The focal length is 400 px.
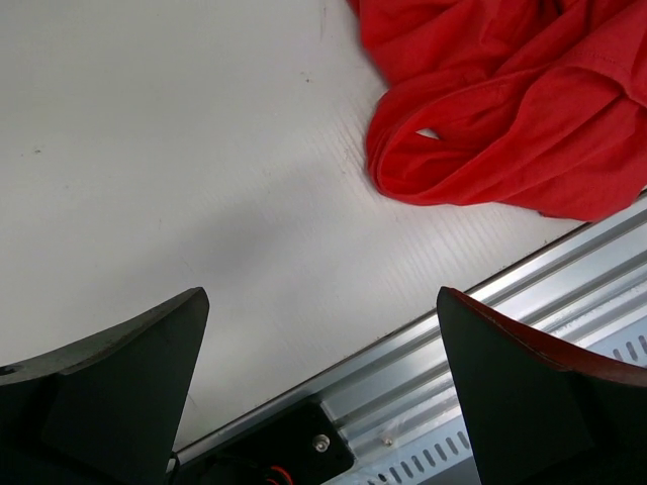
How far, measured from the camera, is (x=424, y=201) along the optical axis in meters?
0.288

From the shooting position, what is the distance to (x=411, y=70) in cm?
27.0

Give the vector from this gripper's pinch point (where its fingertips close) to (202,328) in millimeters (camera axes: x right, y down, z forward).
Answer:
(-44, 13, -3)

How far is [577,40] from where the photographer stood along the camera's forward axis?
0.249 m

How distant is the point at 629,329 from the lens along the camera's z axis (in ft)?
1.050

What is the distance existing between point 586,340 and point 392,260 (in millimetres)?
174

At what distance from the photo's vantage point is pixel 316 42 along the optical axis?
290 mm

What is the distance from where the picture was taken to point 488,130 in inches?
10.63

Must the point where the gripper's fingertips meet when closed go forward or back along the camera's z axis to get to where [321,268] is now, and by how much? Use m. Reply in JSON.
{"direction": "forward", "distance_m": 0.166}

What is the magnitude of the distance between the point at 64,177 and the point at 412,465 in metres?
0.371

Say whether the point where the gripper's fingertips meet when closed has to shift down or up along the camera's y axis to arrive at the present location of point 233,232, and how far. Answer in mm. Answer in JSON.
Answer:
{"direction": "up", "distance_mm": 30}

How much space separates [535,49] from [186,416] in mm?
380

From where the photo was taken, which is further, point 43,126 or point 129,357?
point 43,126

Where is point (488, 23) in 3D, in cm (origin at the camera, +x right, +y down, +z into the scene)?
(10.3, -14.2, 24.8)

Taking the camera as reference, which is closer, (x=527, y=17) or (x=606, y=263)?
(x=527, y=17)

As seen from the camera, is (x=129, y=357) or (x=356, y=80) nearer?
(x=129, y=357)

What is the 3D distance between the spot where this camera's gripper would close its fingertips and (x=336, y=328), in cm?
18.1

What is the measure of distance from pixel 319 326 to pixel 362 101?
0.179 m

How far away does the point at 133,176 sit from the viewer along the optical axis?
1.002 ft

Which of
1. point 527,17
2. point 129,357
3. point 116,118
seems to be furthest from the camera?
point 116,118

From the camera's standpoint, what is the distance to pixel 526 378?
0.084m

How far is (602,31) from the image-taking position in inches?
9.20

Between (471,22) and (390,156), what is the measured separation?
9.7 cm

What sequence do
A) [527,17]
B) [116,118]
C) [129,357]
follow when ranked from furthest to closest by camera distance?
[116,118]
[527,17]
[129,357]

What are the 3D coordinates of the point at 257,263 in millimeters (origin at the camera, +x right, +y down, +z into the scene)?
(-54, 11, 315)

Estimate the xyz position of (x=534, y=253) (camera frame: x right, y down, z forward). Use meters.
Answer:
(0.166, 0.003, 0.313)

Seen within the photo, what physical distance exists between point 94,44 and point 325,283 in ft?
0.815
